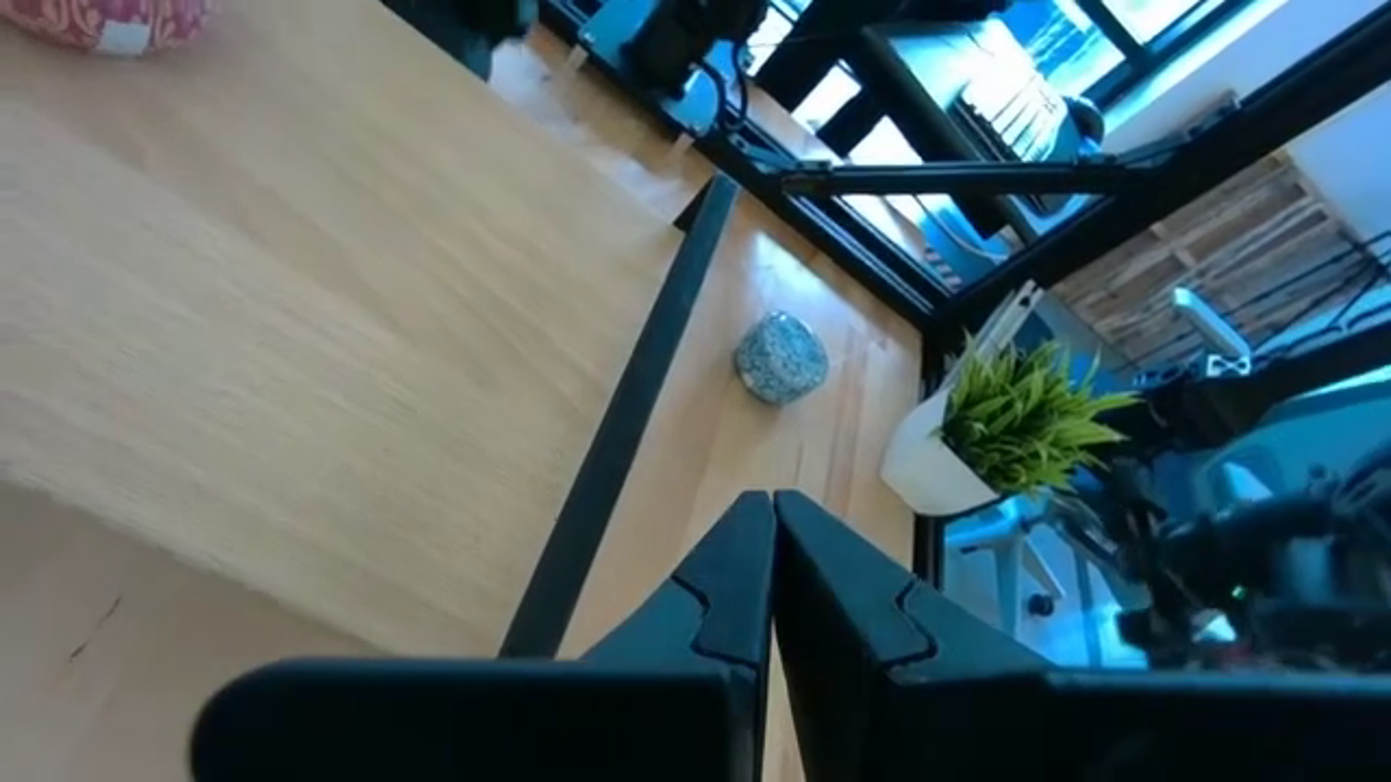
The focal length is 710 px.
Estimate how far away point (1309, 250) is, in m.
2.992
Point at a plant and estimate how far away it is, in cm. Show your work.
Position in the image: (1022, 431)
Edge pixels: (950, 393), (1105, 442)
Span in the image = √((1105 - 950)² + (442 - 393)²) = 163 px
Physical span ≈ 10.5 cm
Distance = focal length × physical span / span in the image = 710 × 10.5 / 163 = 45.7 cm
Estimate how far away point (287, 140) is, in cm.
20.5
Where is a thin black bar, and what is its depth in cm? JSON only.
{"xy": [533, 639], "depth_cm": 14.7}
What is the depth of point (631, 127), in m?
0.566
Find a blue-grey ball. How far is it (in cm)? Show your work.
Position in the image: (779, 355)
Edge pixels: (744, 383), (816, 335)
Span in the image = √((816 - 744)² + (383 - 335)²) = 87 px
Physical span ≈ 6.4 cm
Distance = focal length × physical span / span in the image = 710 × 6.4 / 87 = 52.2 cm
